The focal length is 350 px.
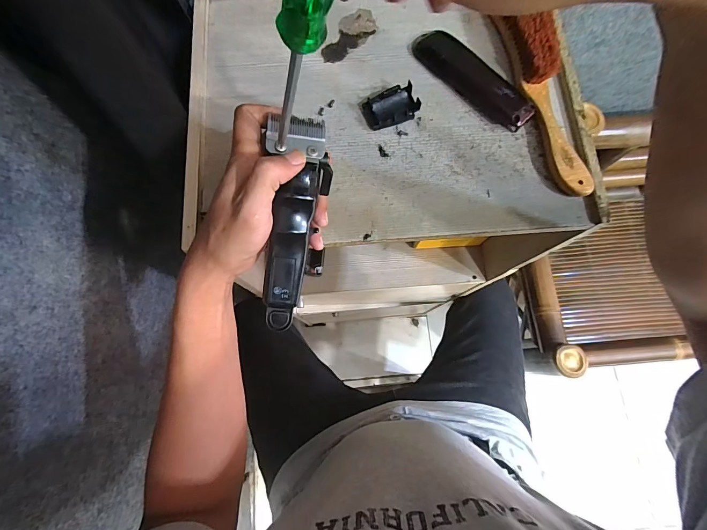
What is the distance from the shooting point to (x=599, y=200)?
0.328 m

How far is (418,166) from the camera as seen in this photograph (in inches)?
13.68

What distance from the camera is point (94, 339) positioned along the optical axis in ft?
1.531

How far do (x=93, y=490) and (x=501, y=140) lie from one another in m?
0.638

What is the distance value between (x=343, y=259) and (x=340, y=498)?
1.179 feet

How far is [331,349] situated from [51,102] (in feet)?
3.088

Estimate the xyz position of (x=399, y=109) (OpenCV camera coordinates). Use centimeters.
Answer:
(4.6, -15.6, 34.8)

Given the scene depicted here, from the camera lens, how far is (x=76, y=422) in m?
0.424

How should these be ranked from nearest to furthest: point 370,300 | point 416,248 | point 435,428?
point 435,428 < point 416,248 < point 370,300

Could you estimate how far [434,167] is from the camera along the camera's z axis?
0.347 metres

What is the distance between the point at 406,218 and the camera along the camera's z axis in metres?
0.335

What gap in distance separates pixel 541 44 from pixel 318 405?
0.572 m

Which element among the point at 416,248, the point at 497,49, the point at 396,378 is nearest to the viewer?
the point at 497,49

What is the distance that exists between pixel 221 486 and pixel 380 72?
44.9 cm

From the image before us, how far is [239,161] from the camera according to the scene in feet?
0.859

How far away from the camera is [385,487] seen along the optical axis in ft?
1.059

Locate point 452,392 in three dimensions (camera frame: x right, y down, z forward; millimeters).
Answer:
(169, 219, 596)

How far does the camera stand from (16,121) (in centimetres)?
38.3

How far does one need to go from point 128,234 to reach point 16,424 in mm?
296

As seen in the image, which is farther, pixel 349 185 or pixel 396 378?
pixel 396 378

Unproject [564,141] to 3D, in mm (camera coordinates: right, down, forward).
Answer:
(203, -119, 335)

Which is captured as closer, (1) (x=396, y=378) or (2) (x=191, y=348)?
(2) (x=191, y=348)

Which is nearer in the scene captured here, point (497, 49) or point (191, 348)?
point (191, 348)
